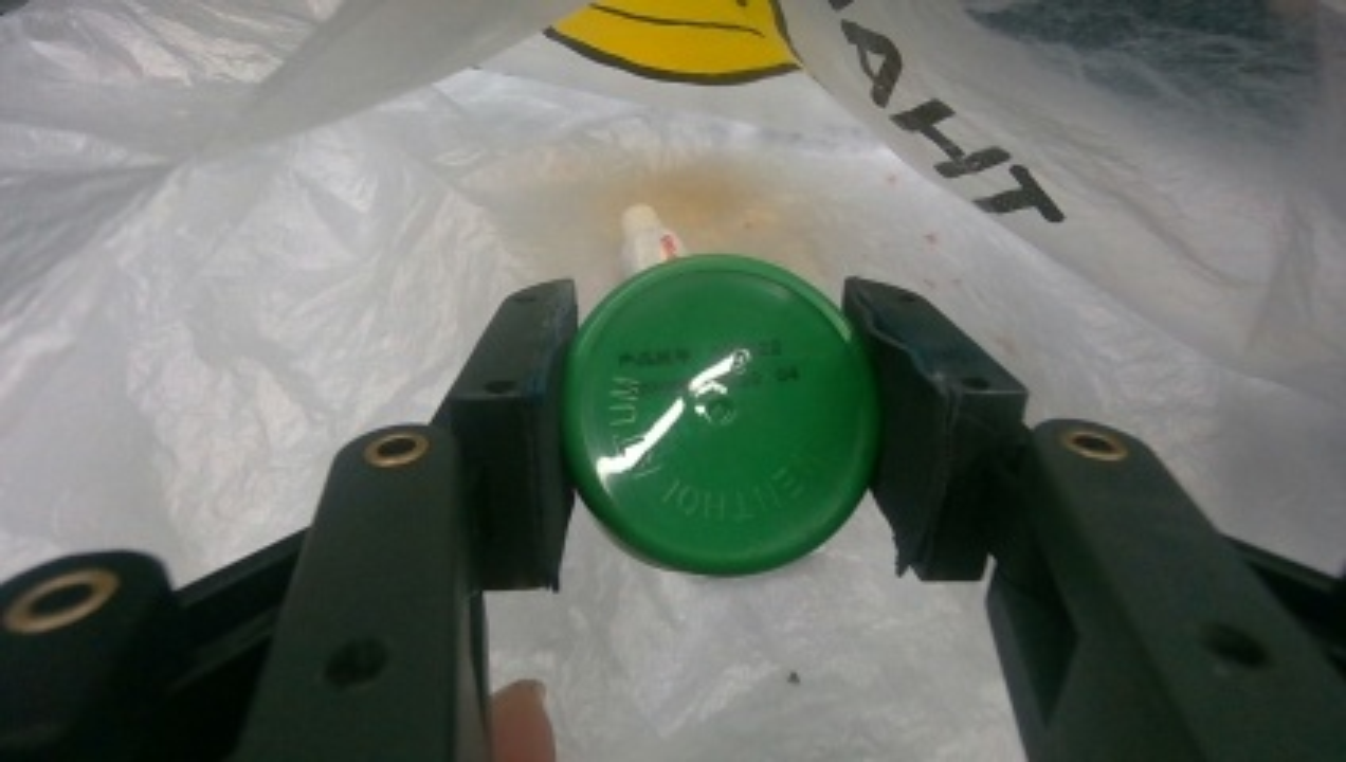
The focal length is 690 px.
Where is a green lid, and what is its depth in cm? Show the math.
Position in the image: (722, 407)
Edges: (566, 414), (874, 414)
Apparent size = 874 - 566 = 308 px
Physical size ≈ 4.1 cm
Distance from the camera = focal length × physical size / apparent size = 690 × 4.1 / 308 = 9.2 cm
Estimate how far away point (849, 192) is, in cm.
28.5
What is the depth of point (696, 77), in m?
0.283
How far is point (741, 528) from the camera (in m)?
0.086
